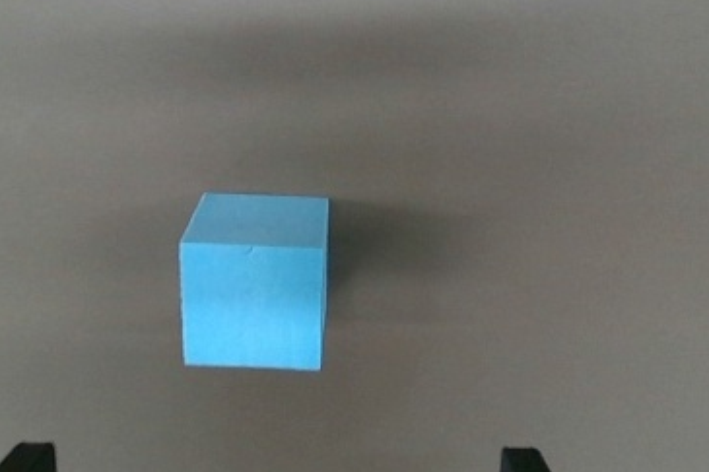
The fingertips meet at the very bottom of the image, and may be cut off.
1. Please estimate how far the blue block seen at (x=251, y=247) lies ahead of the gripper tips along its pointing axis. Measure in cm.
14.6 centimetres in the pointing direction.
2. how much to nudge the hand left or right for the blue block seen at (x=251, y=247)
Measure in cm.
2.1 centimetres left, more or less.
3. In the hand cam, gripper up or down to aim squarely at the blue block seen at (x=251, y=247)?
Move up in the image.
